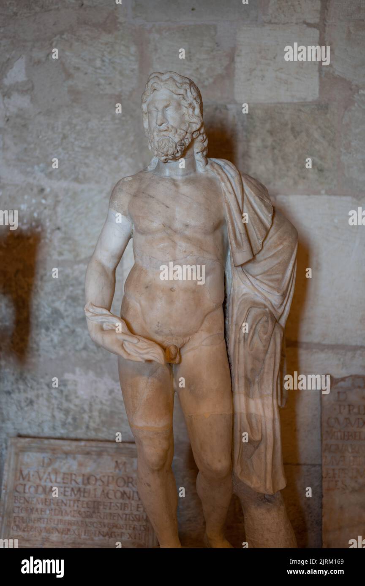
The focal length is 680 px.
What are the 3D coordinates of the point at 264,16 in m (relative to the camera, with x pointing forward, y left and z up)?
(3.47, -0.42, 1.42)

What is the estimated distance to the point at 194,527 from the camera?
11.2 ft

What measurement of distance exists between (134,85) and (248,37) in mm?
634

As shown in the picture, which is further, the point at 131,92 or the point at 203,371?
the point at 131,92

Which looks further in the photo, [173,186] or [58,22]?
[58,22]

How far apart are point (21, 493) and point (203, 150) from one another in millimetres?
1964

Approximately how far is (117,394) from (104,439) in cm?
25

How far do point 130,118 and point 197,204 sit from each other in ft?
3.67

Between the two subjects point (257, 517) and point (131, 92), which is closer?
point (257, 517)

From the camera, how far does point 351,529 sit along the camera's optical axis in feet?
10.8

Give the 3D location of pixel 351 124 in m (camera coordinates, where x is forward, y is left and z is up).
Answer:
(3.46, -0.86, 0.86)

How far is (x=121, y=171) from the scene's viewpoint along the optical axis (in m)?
3.54

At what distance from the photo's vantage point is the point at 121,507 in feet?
11.0

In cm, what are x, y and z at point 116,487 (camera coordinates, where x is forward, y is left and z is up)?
(338, 33, -97)

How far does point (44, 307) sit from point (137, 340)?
131cm

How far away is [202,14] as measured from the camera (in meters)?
3.49

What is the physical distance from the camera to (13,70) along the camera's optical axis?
3.62 meters

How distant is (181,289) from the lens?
2.62m

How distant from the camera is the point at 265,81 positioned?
348 cm

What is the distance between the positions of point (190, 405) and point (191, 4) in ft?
6.92

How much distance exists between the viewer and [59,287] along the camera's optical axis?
361 cm
